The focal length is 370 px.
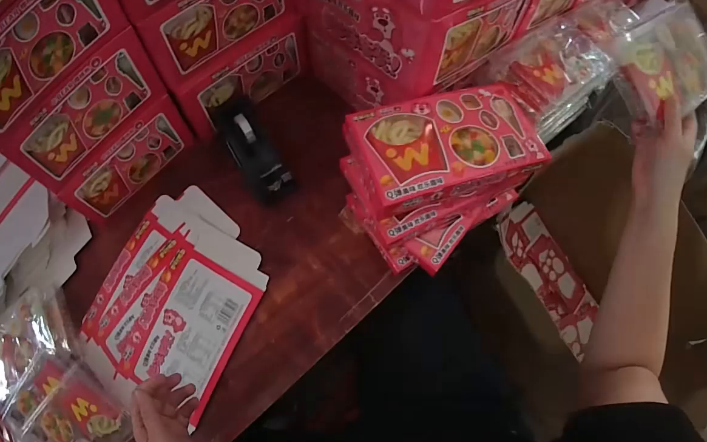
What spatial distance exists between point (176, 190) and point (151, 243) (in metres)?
0.095

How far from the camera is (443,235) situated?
433 mm

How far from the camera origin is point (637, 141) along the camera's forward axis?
31.8cm

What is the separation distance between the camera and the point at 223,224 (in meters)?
0.498

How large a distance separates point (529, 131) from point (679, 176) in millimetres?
182

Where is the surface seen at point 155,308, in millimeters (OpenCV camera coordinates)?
(-272, 110, 448)

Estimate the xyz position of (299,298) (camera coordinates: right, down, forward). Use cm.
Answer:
(-6.9, 9.6, 46.0)

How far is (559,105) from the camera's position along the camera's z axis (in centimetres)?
43.9

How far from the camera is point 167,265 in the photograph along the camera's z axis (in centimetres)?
46.7

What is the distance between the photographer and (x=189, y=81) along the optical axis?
44.5cm

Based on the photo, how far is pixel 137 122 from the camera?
432mm

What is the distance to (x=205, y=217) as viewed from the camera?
0.501 m

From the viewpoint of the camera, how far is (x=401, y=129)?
40.6 centimetres

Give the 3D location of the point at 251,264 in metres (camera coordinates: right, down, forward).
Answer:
(-0.135, 0.055, 0.476)

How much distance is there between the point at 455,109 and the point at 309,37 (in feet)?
0.858

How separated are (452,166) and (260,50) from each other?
32.2 centimetres

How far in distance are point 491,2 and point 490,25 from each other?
0.054 meters
